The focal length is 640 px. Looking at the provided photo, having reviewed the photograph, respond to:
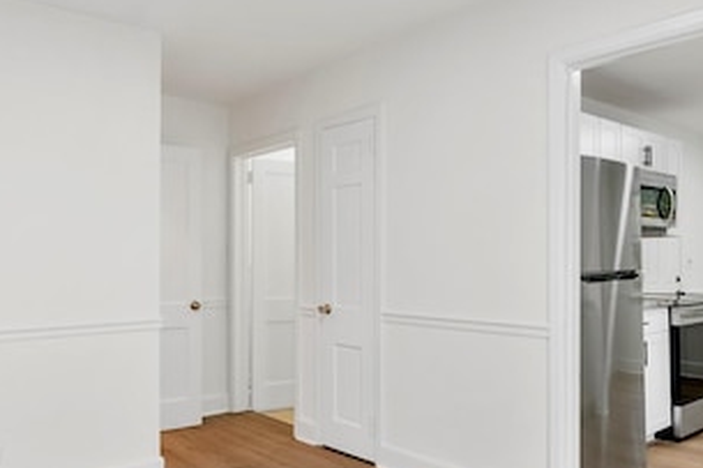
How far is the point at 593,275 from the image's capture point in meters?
3.23

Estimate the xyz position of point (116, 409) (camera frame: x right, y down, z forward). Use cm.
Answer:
(-127, 94, 328)

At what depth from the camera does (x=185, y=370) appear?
4.67 meters

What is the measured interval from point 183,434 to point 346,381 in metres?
1.30

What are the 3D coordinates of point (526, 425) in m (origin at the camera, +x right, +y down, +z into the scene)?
(0.81, 0.91, 3.11)

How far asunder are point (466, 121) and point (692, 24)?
1.08 metres

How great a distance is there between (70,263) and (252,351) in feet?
7.43

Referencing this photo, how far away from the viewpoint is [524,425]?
3.12 meters

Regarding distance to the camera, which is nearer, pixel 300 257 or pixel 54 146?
pixel 54 146

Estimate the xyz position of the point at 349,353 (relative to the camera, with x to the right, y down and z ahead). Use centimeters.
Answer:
(-4, 77, 409)

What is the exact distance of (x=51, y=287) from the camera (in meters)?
3.07

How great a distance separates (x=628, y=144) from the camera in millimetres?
4928

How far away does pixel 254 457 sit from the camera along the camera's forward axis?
3937 mm

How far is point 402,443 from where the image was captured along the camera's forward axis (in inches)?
145

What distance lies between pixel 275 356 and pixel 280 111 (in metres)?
2.04

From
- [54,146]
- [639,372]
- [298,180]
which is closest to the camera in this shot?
[54,146]

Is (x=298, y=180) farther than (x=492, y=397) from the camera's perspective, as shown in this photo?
Yes

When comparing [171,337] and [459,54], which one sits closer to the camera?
[459,54]

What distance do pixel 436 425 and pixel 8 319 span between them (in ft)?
7.48

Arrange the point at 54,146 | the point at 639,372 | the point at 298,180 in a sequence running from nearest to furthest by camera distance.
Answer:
the point at 54,146, the point at 639,372, the point at 298,180

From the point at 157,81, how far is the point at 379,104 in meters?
1.29

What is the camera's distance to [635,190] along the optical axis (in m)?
3.71

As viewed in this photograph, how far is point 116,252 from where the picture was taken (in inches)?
131
